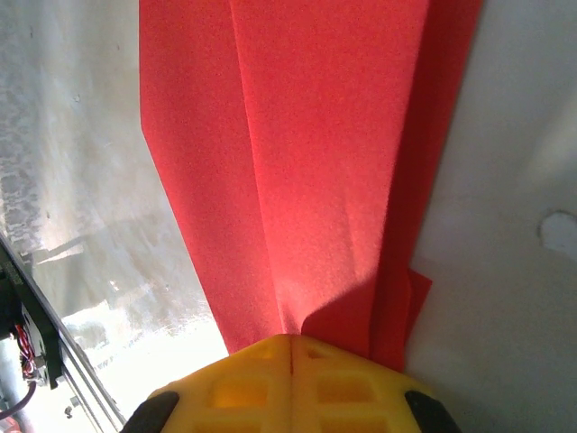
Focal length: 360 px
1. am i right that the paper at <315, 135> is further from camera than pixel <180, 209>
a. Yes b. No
b
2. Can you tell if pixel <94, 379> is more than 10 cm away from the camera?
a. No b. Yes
b
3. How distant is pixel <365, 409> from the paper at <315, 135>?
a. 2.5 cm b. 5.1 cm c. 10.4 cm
b
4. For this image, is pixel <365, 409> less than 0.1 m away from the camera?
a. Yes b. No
a
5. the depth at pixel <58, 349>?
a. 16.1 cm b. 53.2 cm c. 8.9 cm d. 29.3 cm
d
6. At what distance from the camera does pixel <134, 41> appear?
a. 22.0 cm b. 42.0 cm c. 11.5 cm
c
